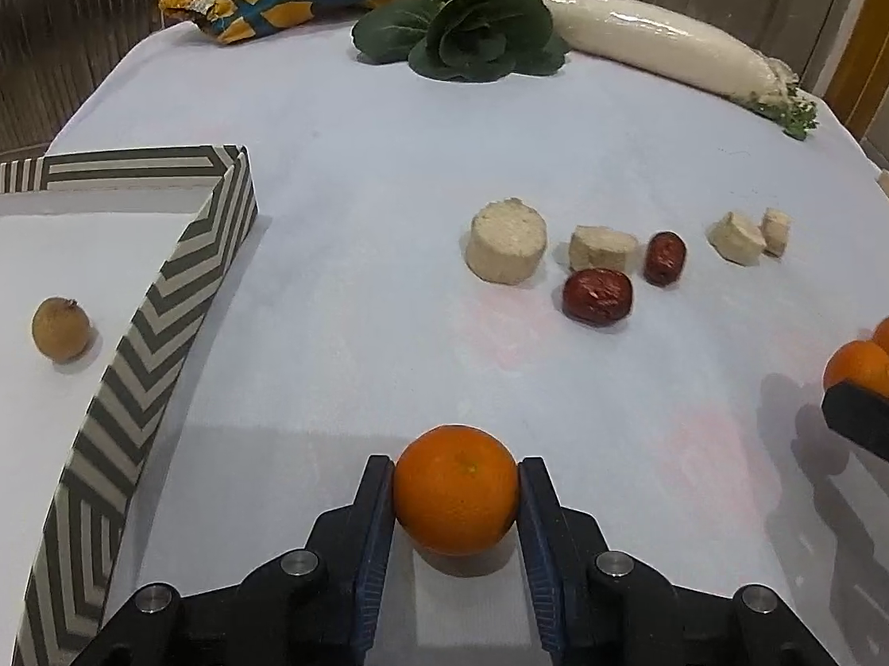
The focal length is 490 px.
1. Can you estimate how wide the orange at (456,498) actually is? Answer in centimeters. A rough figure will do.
roughly 3 cm
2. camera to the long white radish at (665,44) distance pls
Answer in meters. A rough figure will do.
roughly 0.35 m
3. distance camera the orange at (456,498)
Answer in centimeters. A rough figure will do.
roughly 10 cm
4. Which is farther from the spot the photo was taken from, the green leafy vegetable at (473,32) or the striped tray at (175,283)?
the green leafy vegetable
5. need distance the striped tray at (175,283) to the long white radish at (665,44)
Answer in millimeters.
roughly 446 mm
